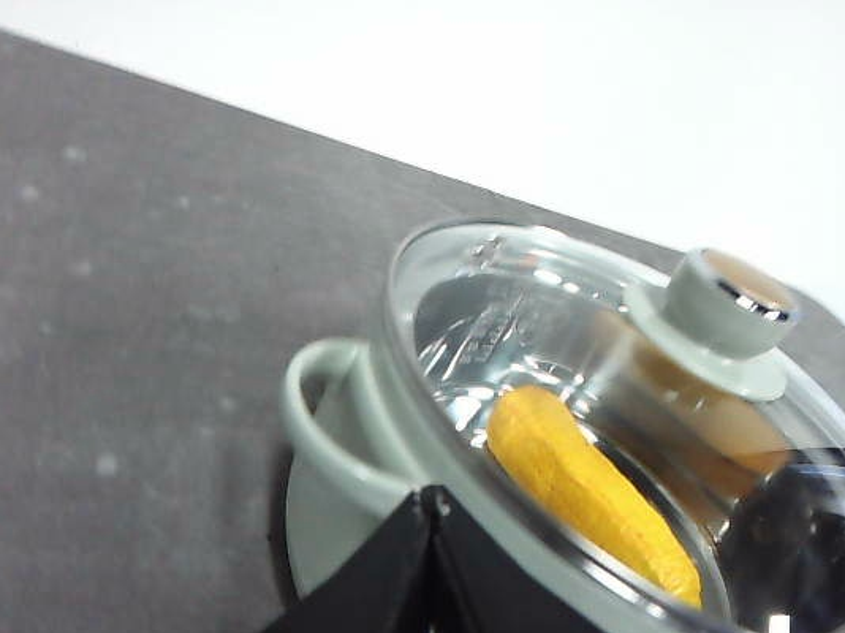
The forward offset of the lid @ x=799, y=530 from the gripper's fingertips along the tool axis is 17.8 cm.
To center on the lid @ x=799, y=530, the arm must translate right.
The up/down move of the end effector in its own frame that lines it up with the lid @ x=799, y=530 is 11.6 cm down.
